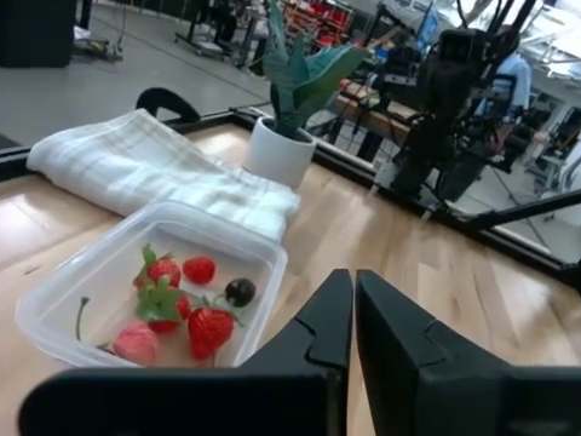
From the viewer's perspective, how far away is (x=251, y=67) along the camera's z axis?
16.146 ft

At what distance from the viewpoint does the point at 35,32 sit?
3.063m

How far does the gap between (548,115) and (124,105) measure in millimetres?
4225

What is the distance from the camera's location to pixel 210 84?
159.97 inches

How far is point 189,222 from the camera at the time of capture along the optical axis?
0.349 metres

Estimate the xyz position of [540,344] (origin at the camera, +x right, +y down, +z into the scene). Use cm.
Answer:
(31.0, 15.7, 45.7)

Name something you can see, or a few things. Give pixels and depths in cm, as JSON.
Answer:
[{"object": "produce", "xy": [185, 307], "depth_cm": 28.3}]

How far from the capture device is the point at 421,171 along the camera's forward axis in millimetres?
702

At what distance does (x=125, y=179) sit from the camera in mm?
395

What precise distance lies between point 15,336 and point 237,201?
239 mm

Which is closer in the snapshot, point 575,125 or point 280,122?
point 280,122

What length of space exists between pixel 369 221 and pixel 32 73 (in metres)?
3.396

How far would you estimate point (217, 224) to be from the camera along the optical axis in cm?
34.7

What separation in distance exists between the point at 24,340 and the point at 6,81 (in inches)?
127.76

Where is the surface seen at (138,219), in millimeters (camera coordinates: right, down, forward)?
(-115, 1, 311)

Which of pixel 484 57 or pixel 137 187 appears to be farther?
pixel 484 57

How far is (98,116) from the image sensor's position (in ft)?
9.260

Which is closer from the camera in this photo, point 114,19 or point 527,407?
point 527,407
